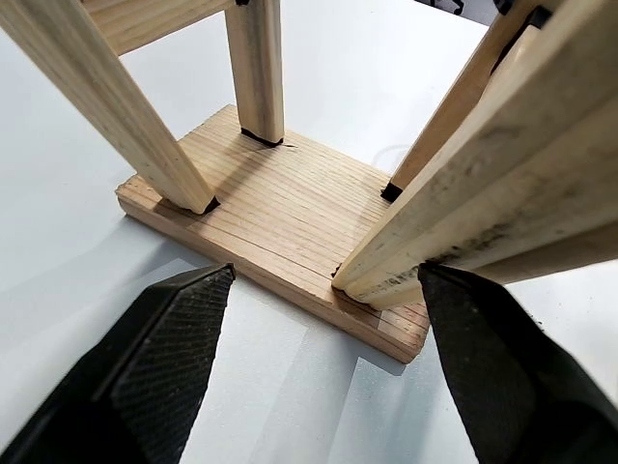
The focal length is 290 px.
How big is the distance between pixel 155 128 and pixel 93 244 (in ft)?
0.382

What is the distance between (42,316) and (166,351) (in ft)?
0.594

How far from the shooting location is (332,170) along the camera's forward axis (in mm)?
245

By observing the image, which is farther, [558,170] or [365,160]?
[365,160]

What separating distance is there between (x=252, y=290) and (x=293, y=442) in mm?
93

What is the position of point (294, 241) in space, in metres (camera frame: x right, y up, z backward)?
(-0.017, 0.007, -0.197)

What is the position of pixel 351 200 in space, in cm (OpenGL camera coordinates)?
(2.6, 4.0, -22.9)

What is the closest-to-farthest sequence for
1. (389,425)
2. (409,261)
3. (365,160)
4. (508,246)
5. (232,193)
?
(508,246) < (409,261) < (389,425) < (232,193) < (365,160)

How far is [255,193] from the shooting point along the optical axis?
21.6 centimetres

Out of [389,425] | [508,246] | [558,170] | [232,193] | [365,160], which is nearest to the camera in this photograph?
[558,170]

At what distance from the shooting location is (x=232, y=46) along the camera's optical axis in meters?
0.197

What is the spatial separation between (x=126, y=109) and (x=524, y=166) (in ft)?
0.486

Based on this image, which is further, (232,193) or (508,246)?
(232,193)

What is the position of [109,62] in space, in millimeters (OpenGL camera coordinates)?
(-79, 71, -110)

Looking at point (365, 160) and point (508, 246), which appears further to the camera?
point (365, 160)

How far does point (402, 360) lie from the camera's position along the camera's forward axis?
0.186 m

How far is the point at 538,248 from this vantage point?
73 millimetres

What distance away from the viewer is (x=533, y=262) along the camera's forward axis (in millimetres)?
77

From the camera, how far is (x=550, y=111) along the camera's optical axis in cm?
5.3

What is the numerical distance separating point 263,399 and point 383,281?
0.100 meters

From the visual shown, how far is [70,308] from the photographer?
0.600ft

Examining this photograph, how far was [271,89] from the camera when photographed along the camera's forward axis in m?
0.213

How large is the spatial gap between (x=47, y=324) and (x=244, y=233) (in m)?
0.129
